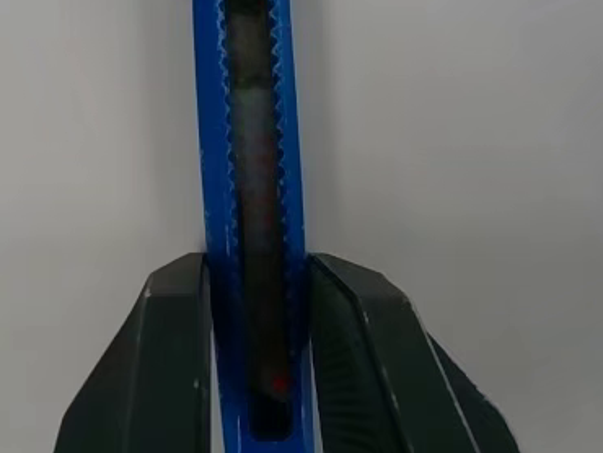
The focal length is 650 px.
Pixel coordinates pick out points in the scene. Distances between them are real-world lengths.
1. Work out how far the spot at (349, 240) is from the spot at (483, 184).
2.3 centimeters
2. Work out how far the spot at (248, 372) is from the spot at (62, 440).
3.8 centimeters
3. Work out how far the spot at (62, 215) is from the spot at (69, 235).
0.4 centimeters
